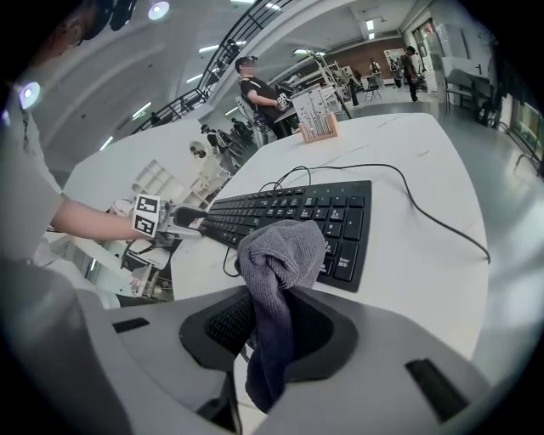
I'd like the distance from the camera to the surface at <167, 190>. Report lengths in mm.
Looking through the camera, the surface at <167, 190> is about 2607 mm away.
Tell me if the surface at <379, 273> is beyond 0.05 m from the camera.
yes
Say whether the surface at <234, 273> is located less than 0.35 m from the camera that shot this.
yes
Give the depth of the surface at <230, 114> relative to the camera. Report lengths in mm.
Measured from the camera, the surface at <230, 114> is 3810 mm away.
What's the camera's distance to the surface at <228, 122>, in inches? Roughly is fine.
Relative to the camera, the surface at <228, 122> sits at a depth of 153 in.
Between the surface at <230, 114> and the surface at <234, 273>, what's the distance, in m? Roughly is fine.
Taking depth into account, the surface at <230, 114> and the surface at <234, 273> are 5.64 m apart.
